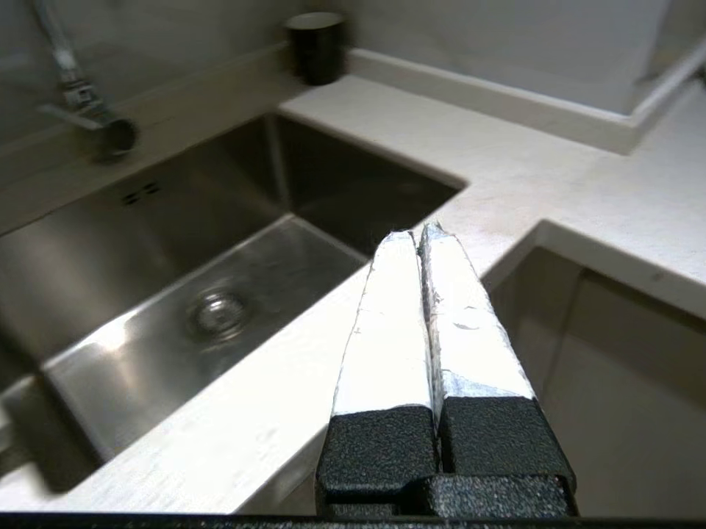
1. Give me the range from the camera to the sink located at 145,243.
Roughly 726 millimetres from the viewpoint.
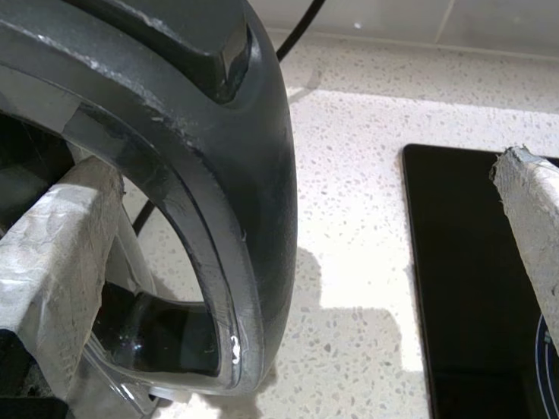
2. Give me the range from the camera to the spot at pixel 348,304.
Roughly 295 millimetres from the viewpoint.
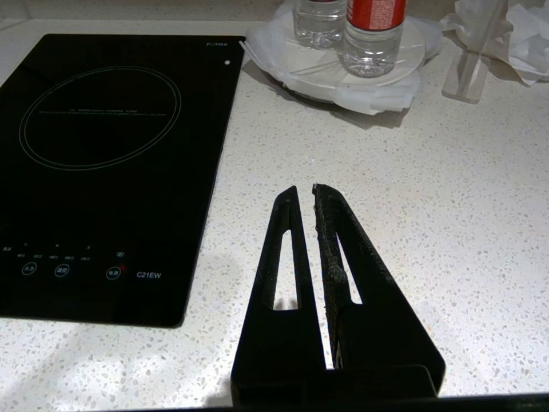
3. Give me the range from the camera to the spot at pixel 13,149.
Roughly 419 millimetres from the viewpoint.
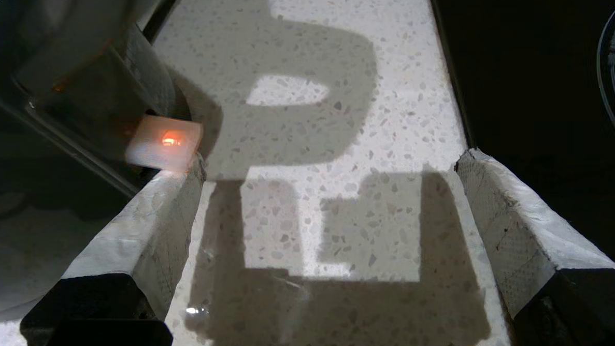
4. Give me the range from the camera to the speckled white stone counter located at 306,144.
Roughly 148 millimetres from the viewpoint.
